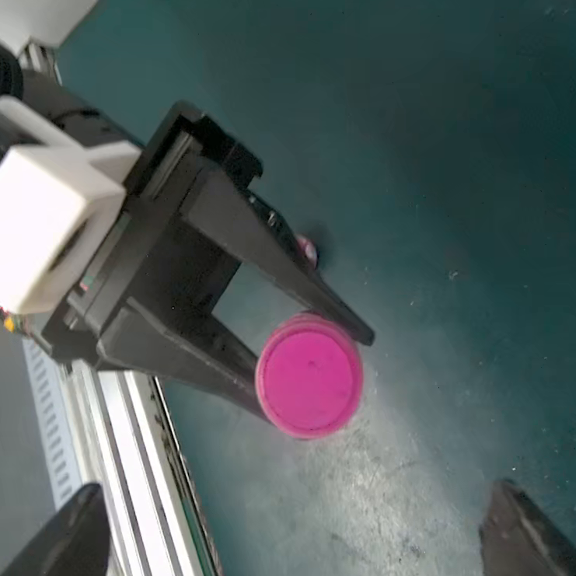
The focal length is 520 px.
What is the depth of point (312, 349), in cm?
15.6
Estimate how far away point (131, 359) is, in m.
0.19
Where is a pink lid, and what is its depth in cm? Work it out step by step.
Pixel: (308, 370)
Edge pixels: (284, 431), (336, 326)
Span in the image = √((336 - 284)² + (431 - 326)²) = 117 px
True span ≈ 3.3 cm
Distance = focal length × true span / span in the image = 520 × 3.3 / 117 = 14.7 cm
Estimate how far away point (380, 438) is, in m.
0.34
